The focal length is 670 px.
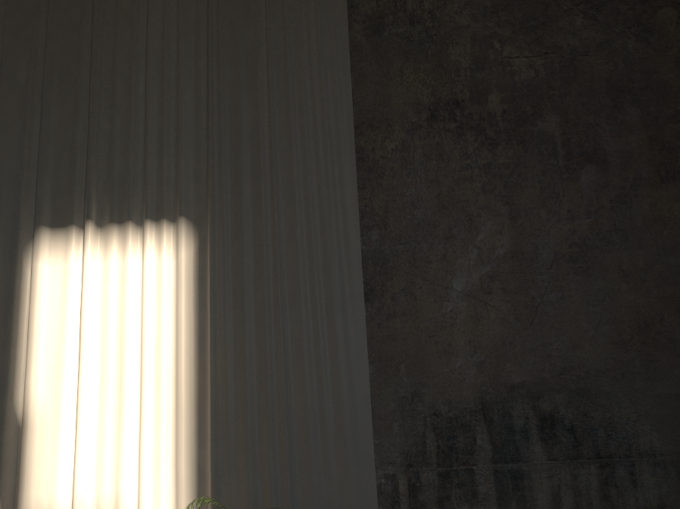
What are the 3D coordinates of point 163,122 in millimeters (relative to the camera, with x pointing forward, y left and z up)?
(7767, 2005, 1475)

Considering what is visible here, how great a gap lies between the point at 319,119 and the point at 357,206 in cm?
112

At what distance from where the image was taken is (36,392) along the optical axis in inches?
265

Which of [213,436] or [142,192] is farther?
[142,192]

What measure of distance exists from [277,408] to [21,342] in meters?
2.88

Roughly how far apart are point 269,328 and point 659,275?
4078 mm

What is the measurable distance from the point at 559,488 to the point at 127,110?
6219 mm

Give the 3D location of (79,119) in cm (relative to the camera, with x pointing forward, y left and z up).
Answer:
(786, 300, 153)

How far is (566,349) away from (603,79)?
10.3 feet

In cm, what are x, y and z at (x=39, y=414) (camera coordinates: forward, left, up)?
(667, 310, -165)

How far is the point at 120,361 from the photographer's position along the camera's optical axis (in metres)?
6.82

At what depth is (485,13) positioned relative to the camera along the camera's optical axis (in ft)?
27.0

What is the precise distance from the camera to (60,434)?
259 inches

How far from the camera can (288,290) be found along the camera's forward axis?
703 cm

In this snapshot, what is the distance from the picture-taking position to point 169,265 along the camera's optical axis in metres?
7.20

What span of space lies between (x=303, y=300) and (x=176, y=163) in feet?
7.21

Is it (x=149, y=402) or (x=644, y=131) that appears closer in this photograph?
(x=149, y=402)

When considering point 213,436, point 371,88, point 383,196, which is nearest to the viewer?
point 213,436

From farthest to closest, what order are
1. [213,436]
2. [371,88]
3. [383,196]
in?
[371,88], [383,196], [213,436]

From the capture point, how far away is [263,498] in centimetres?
626

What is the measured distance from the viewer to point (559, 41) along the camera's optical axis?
8036 millimetres

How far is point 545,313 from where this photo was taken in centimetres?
691

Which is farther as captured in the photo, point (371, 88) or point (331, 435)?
point (371, 88)
